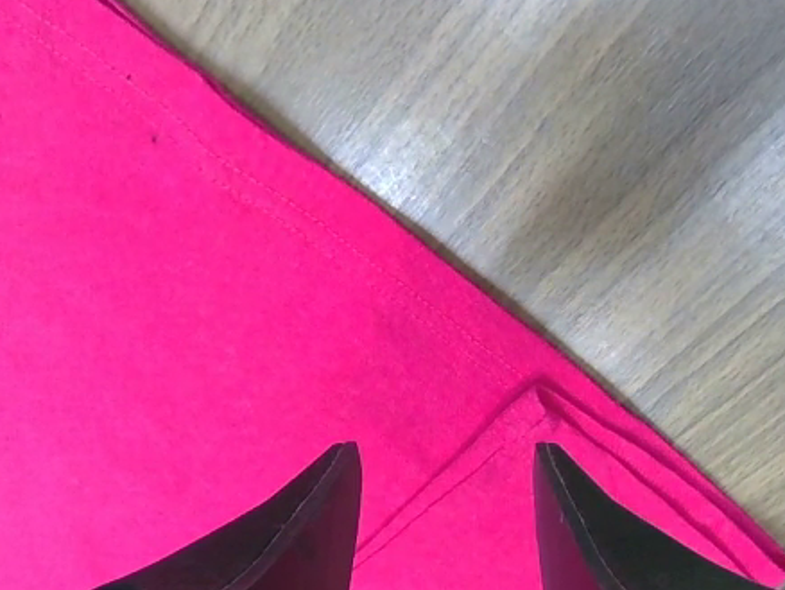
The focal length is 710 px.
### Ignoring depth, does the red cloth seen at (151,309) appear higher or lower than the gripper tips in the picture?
Higher

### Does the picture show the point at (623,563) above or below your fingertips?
Below

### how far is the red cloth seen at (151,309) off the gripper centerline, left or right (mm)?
Left 97 mm

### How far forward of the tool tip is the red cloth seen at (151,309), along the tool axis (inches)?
3.2 in

